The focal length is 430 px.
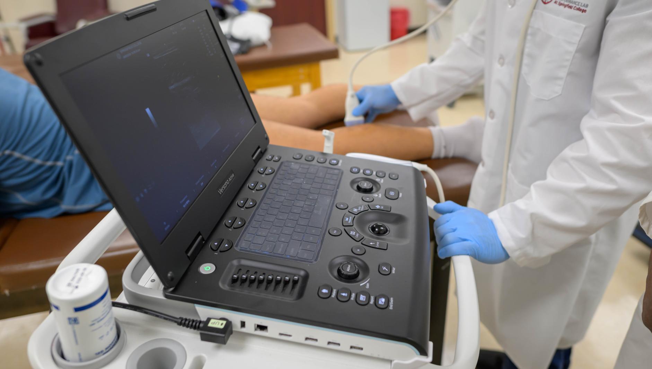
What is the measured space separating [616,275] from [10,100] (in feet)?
6.92

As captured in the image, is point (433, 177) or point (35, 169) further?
point (35, 169)

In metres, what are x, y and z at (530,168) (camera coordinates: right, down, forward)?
(0.43, -0.03, 0.90)

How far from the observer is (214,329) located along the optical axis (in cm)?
46

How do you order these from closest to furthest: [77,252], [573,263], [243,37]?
[77,252], [573,263], [243,37]

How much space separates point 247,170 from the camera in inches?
27.0

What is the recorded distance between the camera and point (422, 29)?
3.60ft

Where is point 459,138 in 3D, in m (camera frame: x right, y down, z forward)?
(0.38, -0.13, 1.22)

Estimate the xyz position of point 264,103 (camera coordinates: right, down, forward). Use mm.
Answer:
(-198, -260, 1375)

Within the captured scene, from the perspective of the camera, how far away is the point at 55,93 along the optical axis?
0.38 m

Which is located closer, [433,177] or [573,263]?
[433,177]

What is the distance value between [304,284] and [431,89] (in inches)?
33.8

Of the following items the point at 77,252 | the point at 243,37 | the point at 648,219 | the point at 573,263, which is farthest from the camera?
the point at 243,37

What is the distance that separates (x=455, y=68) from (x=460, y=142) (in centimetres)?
21

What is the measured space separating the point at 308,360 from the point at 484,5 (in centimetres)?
96

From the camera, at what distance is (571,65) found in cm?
78

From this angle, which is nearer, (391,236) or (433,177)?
(391,236)

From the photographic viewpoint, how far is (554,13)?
0.80 meters

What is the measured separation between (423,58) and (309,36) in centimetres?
184

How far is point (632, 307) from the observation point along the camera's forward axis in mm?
1497

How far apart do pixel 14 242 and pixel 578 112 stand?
4.38 ft

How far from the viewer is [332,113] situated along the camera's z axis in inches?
54.9

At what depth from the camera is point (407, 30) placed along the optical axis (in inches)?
180
